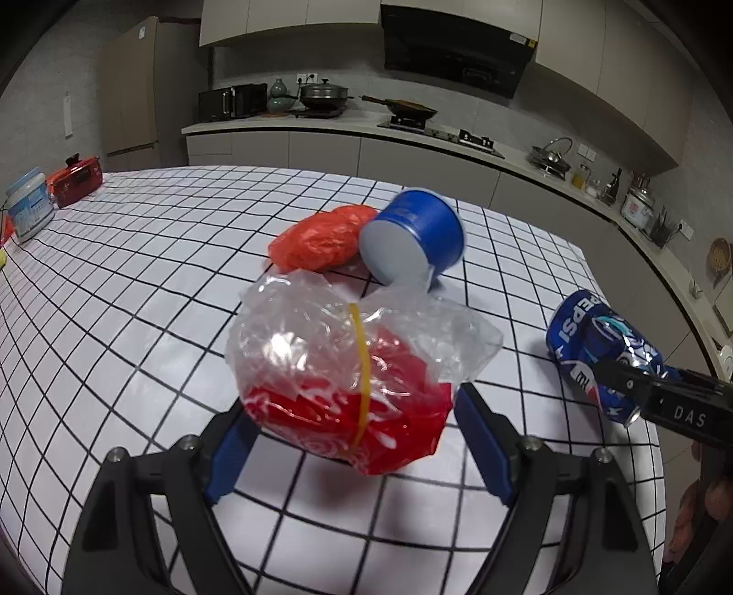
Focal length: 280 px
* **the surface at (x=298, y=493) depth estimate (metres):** 0.123
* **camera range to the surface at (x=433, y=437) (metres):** 0.089
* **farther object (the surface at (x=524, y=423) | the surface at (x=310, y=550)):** surface at (x=524, y=423)
